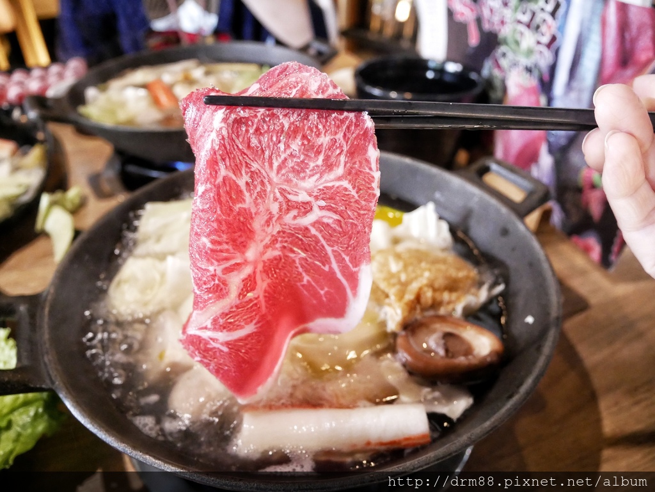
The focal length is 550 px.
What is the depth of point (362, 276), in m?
0.251
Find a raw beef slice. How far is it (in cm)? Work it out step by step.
Position in the image: (276, 225)
Edge pixels: (247, 398), (302, 65)
Apparent span = sqrt((302 - 247)^2 + (398 - 65)^2) = 338 px
Physical span: about 14.0 cm
Distance from the camera = focal length * physical span / apparent span = 550 * 14.0 / 338 = 22.8 cm
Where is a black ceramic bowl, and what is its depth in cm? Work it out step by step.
Position in the image: (419, 89)
Edge pixels: (373, 59), (460, 139)
Apparent span = sqrt((460 - 373)^2 + (139 - 59)^2) = 118 px
Physical span: about 10.3 cm
Distance from the camera = focal length * physical span / apparent span = 550 * 10.3 / 118 = 48.0 cm
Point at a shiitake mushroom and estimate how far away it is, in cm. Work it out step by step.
Position in the image: (449, 350)
Edge pixels: (396, 342), (501, 356)
Apparent span = sqrt((501 - 396)^2 + (356 - 342)^2) = 106 px
Physical span: about 5.4 cm
Distance from the camera = focal length * physical span / apparent span = 550 * 5.4 / 106 = 28.0 cm
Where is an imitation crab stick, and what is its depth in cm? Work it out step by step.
Position in the image: (333, 429)
Edge pixels: (237, 435), (428, 425)
Apparent span = sqrt((428 - 237)^2 + (435 - 425)^2) = 191 px
Physical span: about 8.6 cm
Distance from the camera = focal length * physical span / apparent span = 550 * 8.6 / 191 = 24.8 cm
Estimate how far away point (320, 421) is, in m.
0.251
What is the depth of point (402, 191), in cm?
37.9
